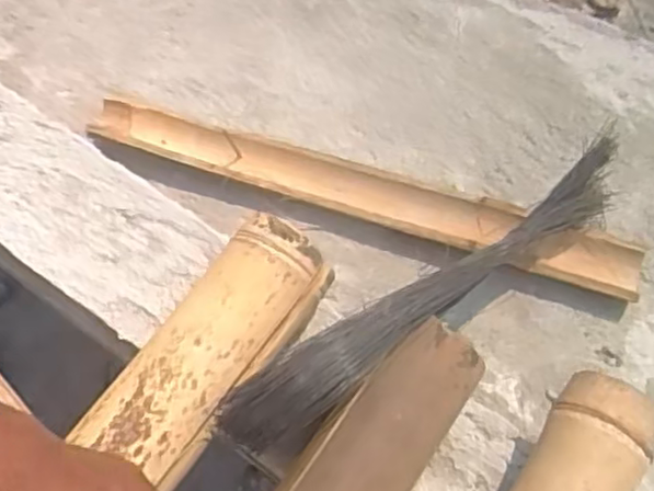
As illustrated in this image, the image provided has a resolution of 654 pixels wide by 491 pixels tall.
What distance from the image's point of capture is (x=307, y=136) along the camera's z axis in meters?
0.802

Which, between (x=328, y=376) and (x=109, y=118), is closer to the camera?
(x=328, y=376)

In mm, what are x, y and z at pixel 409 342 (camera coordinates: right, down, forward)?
(60, 71, 531)

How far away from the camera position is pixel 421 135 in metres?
0.797

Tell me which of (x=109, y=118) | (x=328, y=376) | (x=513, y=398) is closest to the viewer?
(x=328, y=376)

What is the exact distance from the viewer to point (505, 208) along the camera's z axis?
0.713m

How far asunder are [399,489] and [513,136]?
1.454ft

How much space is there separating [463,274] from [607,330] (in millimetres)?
201

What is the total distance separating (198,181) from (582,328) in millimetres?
406

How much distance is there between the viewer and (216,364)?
53.9 cm

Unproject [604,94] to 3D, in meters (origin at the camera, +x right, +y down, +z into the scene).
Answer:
(0.312, -0.170, 0.819)

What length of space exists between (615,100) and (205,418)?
57.5 cm

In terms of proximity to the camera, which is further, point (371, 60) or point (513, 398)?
point (371, 60)

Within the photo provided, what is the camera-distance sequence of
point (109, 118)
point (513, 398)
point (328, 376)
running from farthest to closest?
point (109, 118) > point (513, 398) > point (328, 376)

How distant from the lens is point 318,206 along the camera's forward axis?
730 mm

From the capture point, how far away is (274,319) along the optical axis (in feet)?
1.850

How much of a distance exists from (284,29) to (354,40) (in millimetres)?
87

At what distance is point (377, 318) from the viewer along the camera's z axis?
52.6 centimetres

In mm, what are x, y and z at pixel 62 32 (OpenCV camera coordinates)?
(-322, -260, 888)

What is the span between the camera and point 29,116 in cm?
74.9

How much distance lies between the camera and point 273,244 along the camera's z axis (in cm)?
57.0

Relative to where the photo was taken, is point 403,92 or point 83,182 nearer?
point 83,182

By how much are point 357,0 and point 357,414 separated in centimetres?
56.6
